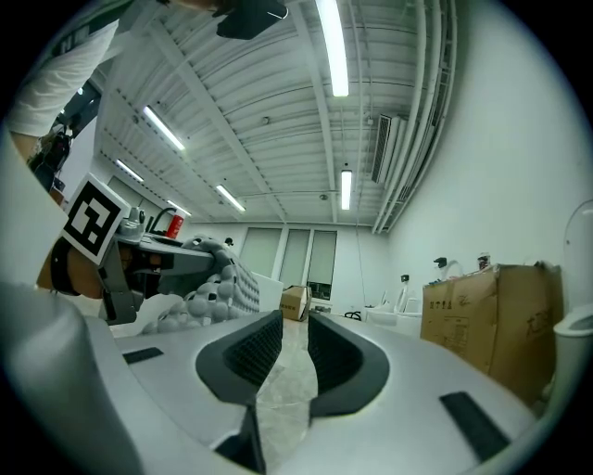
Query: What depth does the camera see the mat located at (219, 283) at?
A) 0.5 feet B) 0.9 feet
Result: A
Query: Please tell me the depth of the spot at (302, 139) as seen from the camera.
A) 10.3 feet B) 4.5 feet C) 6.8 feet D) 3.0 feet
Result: C
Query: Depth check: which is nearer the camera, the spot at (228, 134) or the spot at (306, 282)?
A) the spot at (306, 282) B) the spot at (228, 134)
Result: B
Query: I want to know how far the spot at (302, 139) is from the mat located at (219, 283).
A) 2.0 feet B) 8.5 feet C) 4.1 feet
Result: B
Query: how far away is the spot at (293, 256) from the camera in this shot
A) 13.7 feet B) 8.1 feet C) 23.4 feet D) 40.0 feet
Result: A
